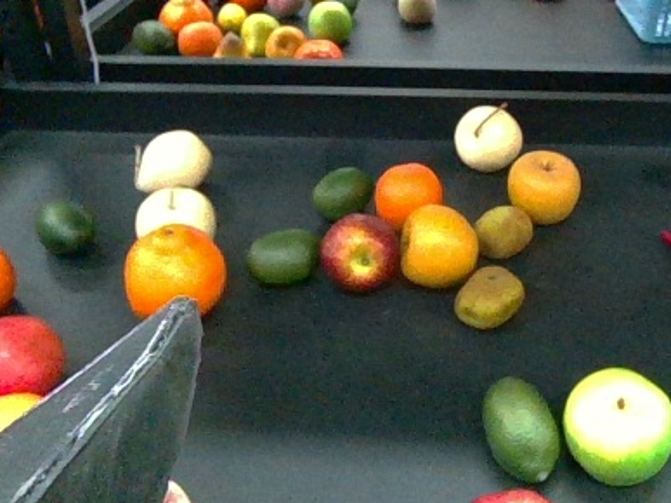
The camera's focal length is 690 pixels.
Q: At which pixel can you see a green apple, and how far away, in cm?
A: (619, 427), 50.7 cm
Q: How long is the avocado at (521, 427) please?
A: Approximately 8.2 cm.
